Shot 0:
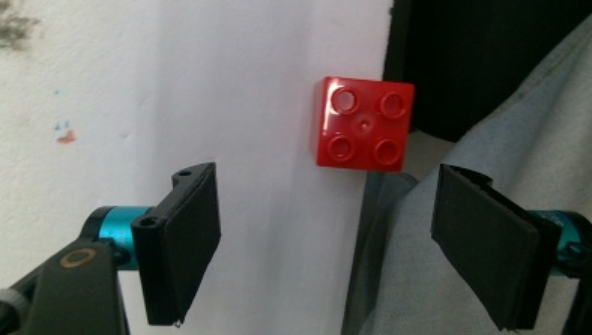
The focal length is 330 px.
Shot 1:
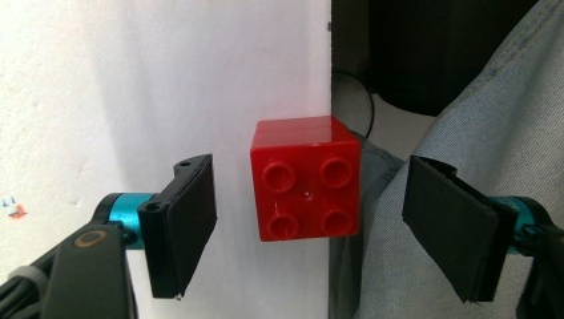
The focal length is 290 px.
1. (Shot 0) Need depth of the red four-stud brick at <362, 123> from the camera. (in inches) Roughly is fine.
4 inches
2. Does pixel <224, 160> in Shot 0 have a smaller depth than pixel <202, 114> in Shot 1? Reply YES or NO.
NO
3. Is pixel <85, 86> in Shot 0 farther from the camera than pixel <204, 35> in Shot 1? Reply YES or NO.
YES
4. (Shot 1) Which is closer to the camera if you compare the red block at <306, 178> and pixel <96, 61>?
the red block at <306, 178>
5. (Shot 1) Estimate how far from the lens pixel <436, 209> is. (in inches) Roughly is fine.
3 inches
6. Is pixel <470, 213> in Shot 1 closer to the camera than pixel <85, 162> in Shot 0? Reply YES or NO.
YES
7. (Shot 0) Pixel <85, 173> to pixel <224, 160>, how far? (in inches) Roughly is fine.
3 inches
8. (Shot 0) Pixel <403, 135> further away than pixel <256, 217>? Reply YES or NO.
NO
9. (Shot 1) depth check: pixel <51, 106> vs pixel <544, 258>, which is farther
pixel <51, 106>
